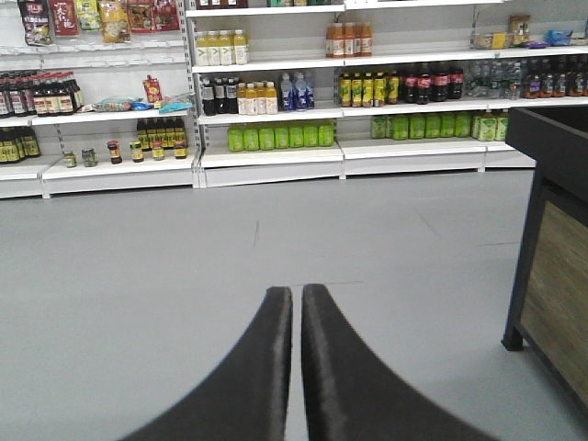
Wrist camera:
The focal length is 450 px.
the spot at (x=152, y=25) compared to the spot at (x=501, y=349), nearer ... the spot at (x=501, y=349)
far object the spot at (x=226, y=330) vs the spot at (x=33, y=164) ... the spot at (x=33, y=164)
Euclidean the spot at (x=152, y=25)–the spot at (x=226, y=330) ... 2.1 m
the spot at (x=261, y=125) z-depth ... 2.9 m
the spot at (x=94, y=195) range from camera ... 2.8 m
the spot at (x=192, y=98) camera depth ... 2.9 m
